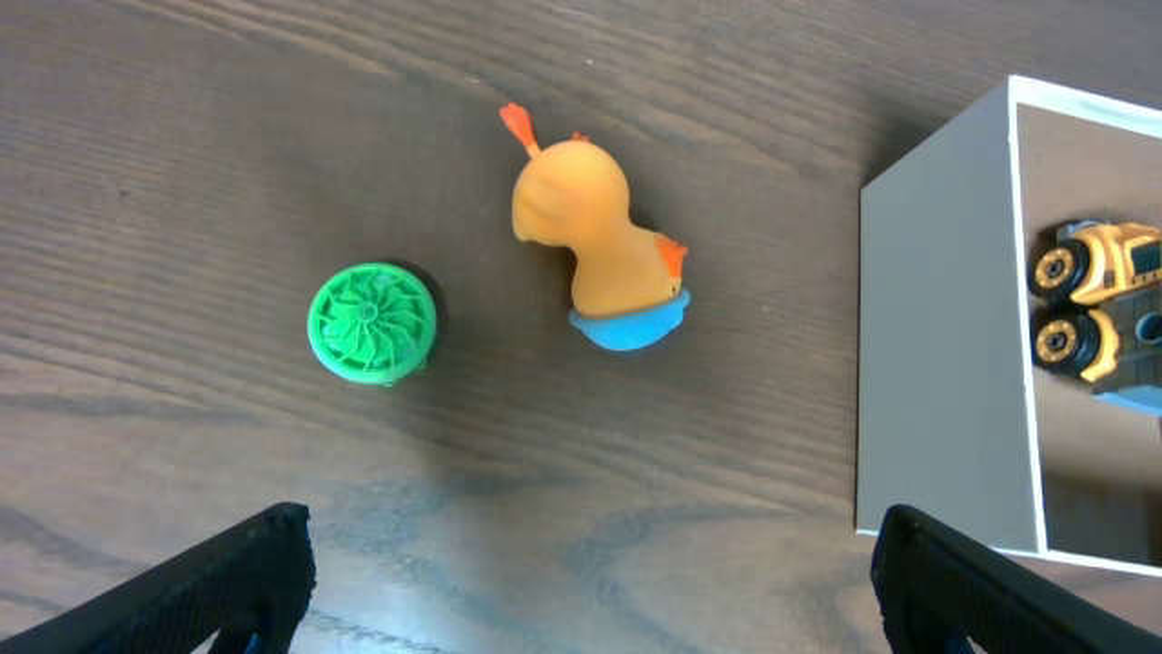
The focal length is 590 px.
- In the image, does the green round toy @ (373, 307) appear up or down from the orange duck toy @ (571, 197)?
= down
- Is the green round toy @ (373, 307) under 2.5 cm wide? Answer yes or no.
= No.
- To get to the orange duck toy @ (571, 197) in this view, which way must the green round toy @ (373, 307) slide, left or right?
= right
